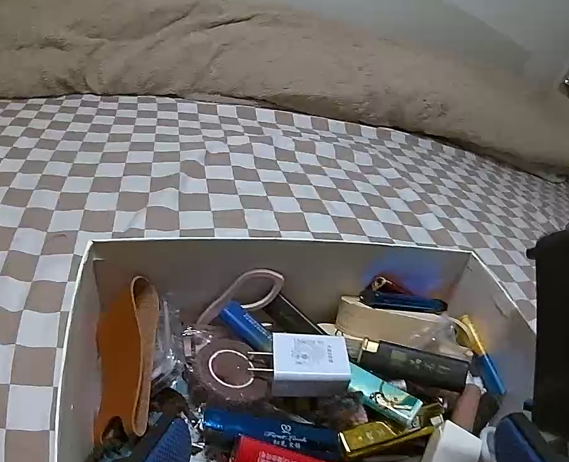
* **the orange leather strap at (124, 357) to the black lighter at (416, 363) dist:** 19.2cm
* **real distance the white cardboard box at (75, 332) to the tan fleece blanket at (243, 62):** 73.6cm
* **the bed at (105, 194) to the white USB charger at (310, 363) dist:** 35.9cm
